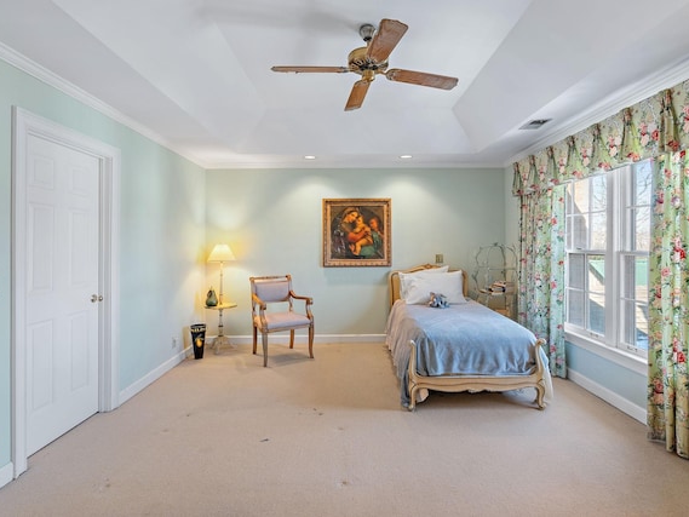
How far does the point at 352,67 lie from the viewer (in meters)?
2.56

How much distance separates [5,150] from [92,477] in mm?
2010

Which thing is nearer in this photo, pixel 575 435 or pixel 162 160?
pixel 575 435

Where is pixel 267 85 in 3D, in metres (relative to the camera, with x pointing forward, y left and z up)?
(3.70, 0.77, 1.74)

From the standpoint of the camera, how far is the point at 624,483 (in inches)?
82.3

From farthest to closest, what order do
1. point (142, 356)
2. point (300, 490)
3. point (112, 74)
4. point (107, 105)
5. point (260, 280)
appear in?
point (260, 280) → point (142, 356) → point (107, 105) → point (112, 74) → point (300, 490)

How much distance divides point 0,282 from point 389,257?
158 inches

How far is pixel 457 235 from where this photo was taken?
5218mm

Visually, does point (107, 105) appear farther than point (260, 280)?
No

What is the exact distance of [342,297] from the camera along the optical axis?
17.2 feet

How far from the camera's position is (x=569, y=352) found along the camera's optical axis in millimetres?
3743

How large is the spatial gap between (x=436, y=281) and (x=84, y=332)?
3.67 meters

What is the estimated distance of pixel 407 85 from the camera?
3.65 meters

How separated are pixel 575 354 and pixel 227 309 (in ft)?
14.1

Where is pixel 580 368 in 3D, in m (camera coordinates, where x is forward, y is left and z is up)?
(3.57, -2.34, -1.09)

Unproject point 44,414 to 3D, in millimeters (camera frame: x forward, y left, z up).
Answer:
(2604, 2084, -1086)

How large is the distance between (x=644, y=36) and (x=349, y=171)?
11.8 feet

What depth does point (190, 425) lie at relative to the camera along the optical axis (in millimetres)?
2862

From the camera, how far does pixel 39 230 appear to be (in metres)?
2.54

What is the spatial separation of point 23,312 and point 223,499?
5.56 ft

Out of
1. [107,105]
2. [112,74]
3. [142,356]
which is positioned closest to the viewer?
[112,74]

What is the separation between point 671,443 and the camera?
2.35 m

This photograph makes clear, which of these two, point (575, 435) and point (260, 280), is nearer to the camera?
point (575, 435)
